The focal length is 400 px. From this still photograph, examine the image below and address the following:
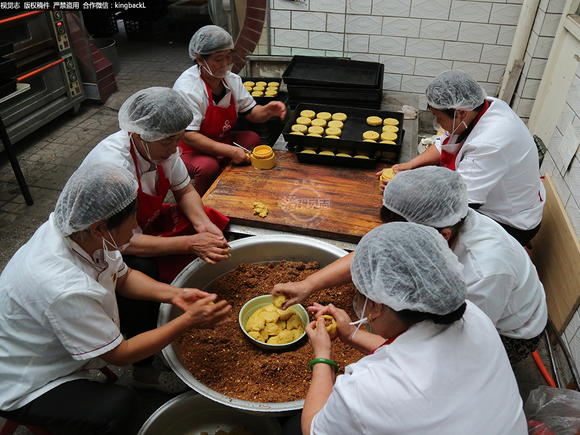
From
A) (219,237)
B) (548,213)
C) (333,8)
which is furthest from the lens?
(333,8)

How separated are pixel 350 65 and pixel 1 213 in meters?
3.96

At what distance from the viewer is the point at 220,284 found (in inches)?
91.7

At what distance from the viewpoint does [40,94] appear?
16.5 feet

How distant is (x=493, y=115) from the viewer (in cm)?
236

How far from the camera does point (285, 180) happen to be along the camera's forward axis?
3.03 m

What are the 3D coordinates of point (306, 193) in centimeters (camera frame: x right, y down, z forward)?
(12, -17, 289)

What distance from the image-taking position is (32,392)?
164cm

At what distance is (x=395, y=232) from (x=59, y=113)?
559 cm

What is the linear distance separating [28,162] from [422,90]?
16.0 ft

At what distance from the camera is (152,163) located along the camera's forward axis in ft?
7.94

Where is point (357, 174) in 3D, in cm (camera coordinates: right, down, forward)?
(53, -33, 312)

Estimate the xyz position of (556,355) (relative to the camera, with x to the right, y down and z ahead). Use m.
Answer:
(1.73, 0.89, 2.63)

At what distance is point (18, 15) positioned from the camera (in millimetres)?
4489

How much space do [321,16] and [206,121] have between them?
238 cm

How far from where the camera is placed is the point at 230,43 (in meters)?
3.12

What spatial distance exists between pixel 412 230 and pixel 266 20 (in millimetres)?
4394

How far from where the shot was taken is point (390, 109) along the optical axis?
14.3ft

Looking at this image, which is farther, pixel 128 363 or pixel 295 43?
pixel 295 43

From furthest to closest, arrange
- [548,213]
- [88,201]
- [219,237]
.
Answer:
1. [548,213]
2. [219,237]
3. [88,201]

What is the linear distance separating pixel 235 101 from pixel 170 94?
4.84ft

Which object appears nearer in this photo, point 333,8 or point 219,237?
point 219,237
